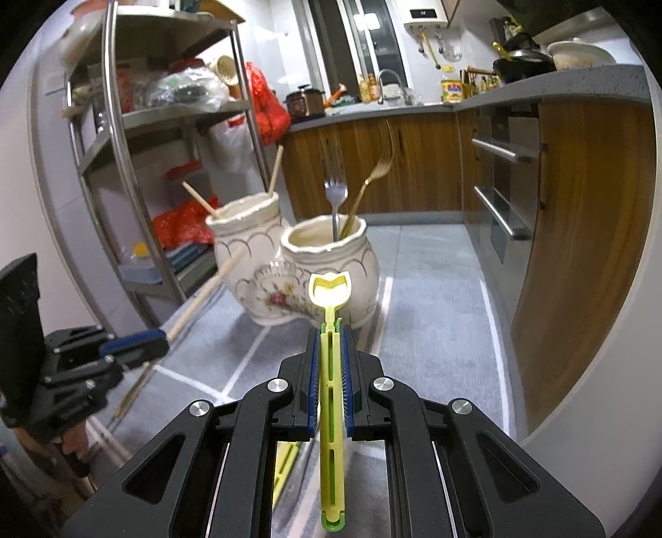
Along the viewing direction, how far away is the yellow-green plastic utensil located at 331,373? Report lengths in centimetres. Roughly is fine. 10 cm
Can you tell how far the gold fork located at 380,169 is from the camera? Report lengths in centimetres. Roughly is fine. 24 cm
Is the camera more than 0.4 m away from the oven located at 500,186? yes
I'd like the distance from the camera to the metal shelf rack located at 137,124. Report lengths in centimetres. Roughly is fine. 38 cm
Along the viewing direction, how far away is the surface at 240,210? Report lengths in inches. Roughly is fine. 11 in
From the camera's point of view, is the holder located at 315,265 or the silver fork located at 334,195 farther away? the silver fork
